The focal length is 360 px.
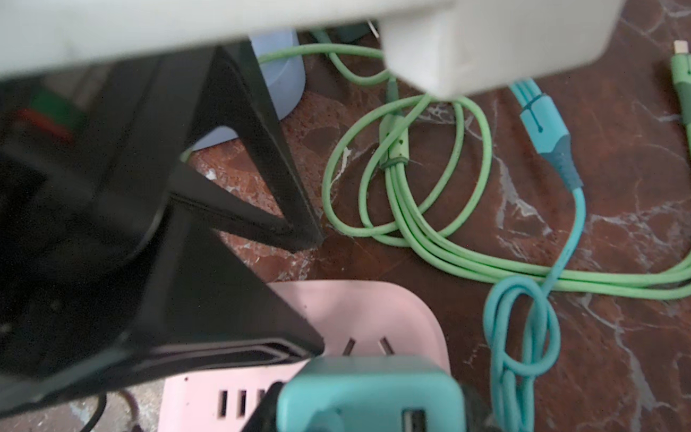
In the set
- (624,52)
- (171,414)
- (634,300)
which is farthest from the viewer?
(624,52)

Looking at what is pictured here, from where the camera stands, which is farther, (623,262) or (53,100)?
(623,262)

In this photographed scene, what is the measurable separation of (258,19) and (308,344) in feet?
0.29

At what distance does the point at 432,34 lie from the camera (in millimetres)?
43

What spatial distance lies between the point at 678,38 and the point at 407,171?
0.502 feet

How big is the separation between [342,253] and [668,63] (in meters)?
0.18

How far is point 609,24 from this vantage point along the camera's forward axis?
44 mm

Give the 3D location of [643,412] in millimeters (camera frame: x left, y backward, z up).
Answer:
(-116, -137, -71)

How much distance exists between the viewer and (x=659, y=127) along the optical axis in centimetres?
16.0

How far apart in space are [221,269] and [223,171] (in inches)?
4.79

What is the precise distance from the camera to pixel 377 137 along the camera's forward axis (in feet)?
0.57

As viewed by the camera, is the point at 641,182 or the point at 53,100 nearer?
the point at 53,100

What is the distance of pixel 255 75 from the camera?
0.10m

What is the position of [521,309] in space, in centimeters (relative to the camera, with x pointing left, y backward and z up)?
(-7.4, -15.0, -3.7)

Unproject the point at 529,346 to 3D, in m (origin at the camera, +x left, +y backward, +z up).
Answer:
(-0.071, -0.137, -0.047)

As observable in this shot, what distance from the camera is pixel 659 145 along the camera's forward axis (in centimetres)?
15.8

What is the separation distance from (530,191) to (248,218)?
4.87 inches

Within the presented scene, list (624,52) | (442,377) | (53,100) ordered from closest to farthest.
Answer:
1. (53,100)
2. (442,377)
3. (624,52)

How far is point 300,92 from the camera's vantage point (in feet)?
0.58

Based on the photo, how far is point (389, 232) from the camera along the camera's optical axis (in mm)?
164

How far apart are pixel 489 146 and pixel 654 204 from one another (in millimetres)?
78

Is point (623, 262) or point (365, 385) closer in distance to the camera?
point (365, 385)

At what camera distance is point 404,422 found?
6.8 centimetres
